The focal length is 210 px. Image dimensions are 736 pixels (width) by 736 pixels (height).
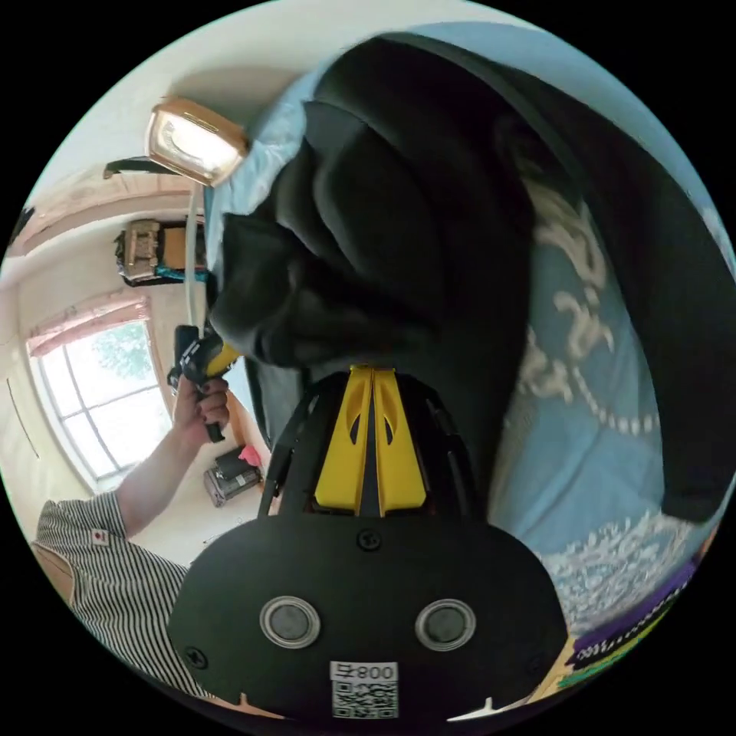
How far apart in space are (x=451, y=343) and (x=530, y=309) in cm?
6.5

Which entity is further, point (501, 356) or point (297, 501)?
point (501, 356)

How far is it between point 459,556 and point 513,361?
0.463ft

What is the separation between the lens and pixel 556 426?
0.411ft

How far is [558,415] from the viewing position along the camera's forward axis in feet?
0.41

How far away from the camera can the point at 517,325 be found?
5.11 inches

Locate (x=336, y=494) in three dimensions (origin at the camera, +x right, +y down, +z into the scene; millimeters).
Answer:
(-11, 37, 60)

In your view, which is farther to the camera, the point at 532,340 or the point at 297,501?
the point at 532,340

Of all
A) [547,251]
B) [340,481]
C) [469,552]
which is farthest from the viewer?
[547,251]

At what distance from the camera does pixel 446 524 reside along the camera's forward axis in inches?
1.84

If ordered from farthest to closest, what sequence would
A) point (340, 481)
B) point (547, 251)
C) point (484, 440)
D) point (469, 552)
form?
point (484, 440) → point (547, 251) → point (340, 481) → point (469, 552)

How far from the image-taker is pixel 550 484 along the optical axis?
0.13m

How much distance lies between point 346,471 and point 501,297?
146 millimetres

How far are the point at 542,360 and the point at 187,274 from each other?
1.08 metres

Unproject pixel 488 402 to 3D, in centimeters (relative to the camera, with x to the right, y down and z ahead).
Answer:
(9.4, 2.3, 15.6)

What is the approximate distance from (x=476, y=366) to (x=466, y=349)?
15mm

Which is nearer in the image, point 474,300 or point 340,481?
point 340,481

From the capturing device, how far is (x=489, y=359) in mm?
147

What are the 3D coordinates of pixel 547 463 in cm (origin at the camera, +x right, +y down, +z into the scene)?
(14.7, 7.4, 13.3)

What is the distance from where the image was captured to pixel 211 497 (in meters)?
2.63

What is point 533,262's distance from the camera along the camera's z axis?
109mm

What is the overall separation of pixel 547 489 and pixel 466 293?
0.18m

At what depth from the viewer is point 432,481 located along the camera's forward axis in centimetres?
6.4
